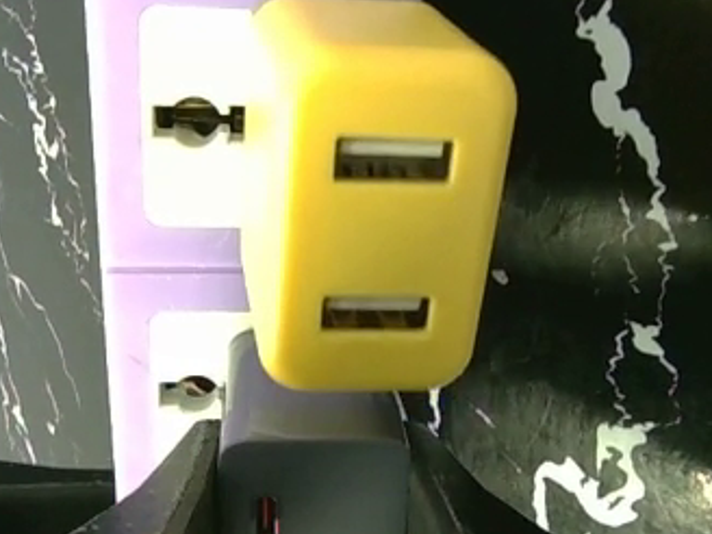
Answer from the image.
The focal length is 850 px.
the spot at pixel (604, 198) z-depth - 5.4 inches
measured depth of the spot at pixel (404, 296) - 4.1 inches
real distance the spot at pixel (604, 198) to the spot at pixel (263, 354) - 2.4 inches
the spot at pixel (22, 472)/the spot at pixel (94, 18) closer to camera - the spot at pixel (94, 18)
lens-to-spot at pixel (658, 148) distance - 5.1 inches
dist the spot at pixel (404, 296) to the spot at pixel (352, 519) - 1.6 inches
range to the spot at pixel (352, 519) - 4.9 inches
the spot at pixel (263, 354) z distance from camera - 4.3 inches
